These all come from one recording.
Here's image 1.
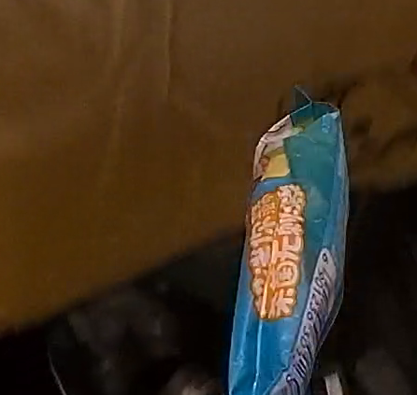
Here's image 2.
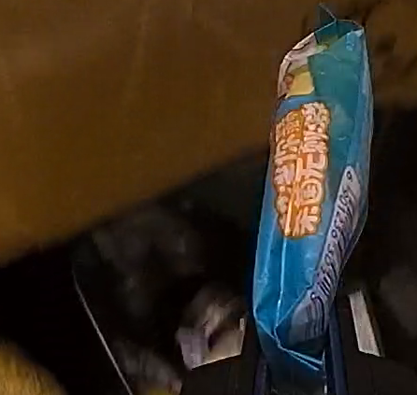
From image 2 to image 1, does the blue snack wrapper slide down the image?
Yes.
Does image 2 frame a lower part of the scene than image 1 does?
Yes.
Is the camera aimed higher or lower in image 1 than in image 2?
Higher.
